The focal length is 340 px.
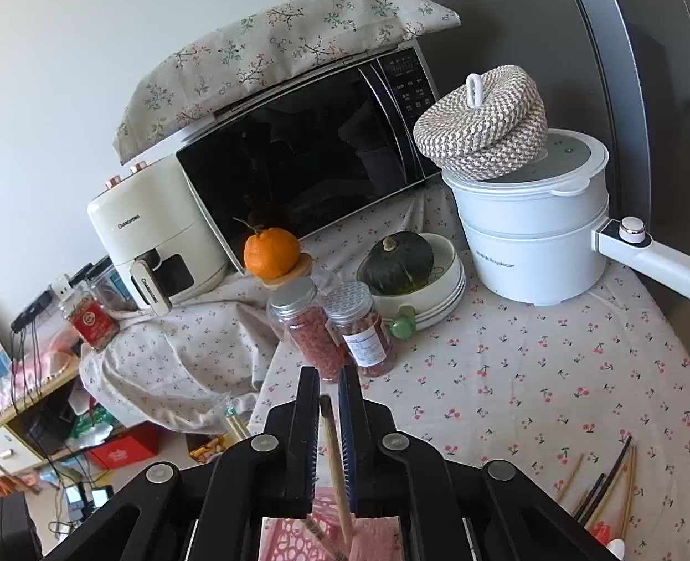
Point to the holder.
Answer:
(305, 542)

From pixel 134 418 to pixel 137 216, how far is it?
0.477 m

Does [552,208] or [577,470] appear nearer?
[577,470]

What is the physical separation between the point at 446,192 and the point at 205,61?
509 millimetres

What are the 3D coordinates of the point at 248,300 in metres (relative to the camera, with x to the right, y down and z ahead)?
(-0.184, 0.039, 0.634)

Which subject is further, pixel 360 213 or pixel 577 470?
pixel 360 213

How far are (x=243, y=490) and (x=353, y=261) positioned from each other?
1.933ft

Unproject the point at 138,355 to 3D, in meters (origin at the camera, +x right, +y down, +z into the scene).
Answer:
(-0.434, 0.157, 0.613)

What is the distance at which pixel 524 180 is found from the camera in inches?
13.18

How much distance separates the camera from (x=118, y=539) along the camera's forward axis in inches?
1.67

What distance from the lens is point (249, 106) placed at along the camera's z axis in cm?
47.1

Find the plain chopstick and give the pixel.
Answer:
[336, 470]

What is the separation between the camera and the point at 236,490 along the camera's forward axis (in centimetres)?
5.9

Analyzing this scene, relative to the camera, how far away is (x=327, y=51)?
440 millimetres

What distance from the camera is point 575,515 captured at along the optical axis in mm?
190

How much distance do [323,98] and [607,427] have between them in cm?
58.3

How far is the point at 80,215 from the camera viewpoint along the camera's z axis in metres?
0.749

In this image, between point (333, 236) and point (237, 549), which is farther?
point (333, 236)

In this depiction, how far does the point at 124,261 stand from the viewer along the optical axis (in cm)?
57.8
